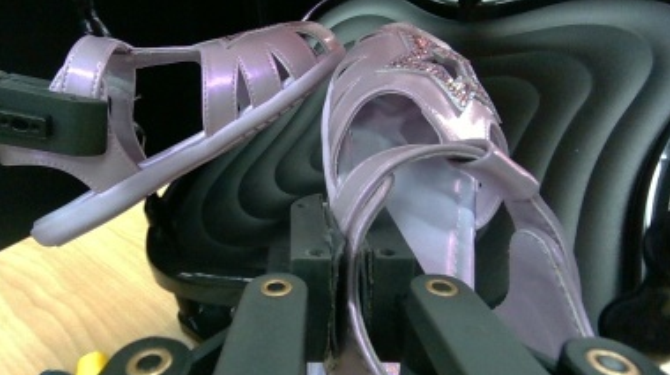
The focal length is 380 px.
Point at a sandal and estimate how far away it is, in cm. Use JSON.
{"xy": [265, 66], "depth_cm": 16.8}
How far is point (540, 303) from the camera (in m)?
0.113
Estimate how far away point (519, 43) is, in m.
0.244
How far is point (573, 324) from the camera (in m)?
0.103
